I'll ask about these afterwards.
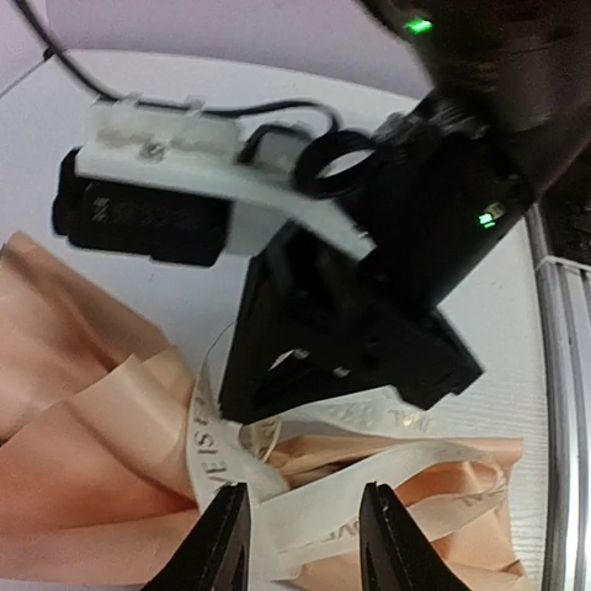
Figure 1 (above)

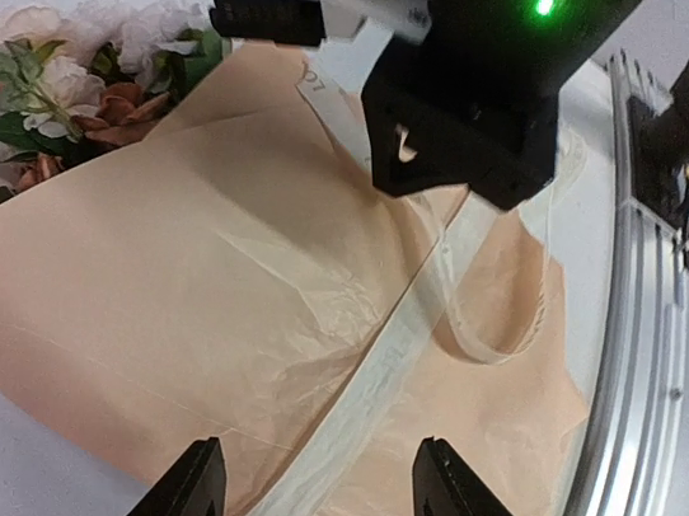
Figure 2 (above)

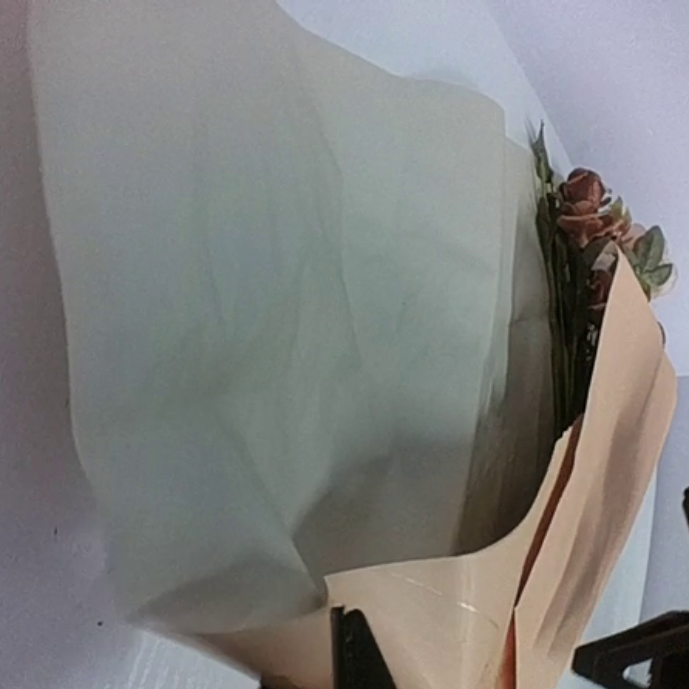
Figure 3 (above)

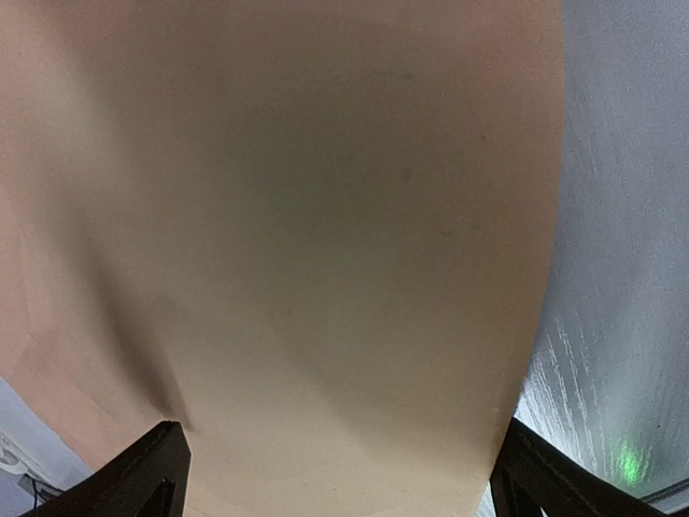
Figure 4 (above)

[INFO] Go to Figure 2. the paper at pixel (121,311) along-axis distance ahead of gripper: 8.4cm
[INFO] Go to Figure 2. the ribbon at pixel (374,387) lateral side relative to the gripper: right
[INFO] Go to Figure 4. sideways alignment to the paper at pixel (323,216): left by 0.5cm
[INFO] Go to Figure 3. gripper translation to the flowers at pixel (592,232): right by 18.8cm, then up by 2.3cm, then forward by 29.3cm
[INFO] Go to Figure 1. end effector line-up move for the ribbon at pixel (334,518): right by 0.9cm, then down by 6.7cm
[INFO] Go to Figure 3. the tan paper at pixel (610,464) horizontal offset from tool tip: right by 17.4cm
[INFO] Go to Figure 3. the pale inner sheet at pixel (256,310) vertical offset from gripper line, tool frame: up by 3.4cm
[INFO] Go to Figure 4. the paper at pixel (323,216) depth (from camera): 6.7cm
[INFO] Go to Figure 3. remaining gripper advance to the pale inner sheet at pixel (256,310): 8.5cm
